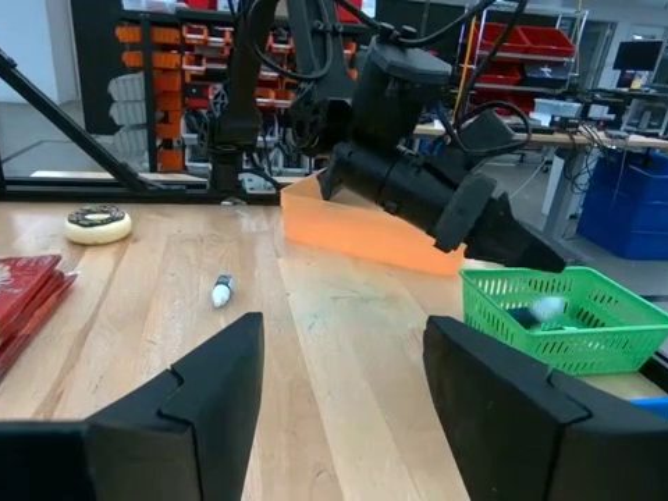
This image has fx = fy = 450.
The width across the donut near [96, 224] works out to 80 mm.
